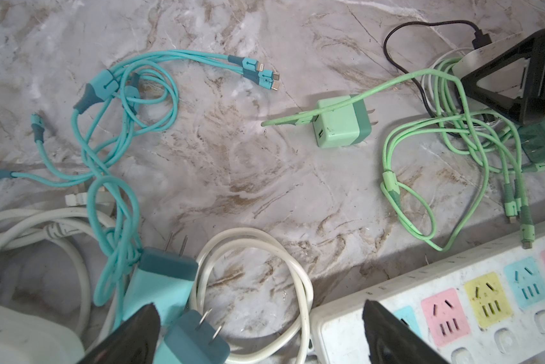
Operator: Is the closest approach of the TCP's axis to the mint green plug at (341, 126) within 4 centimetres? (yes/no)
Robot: no
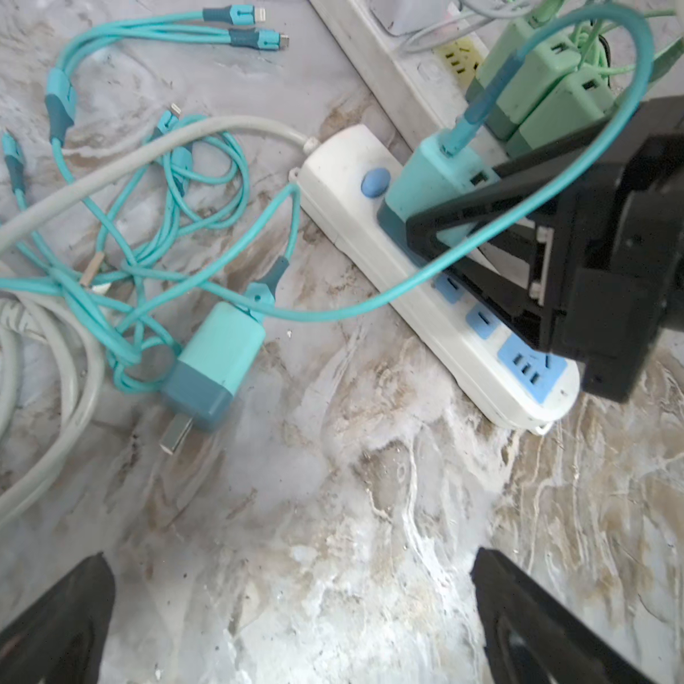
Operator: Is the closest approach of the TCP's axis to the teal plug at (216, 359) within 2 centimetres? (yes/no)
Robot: no
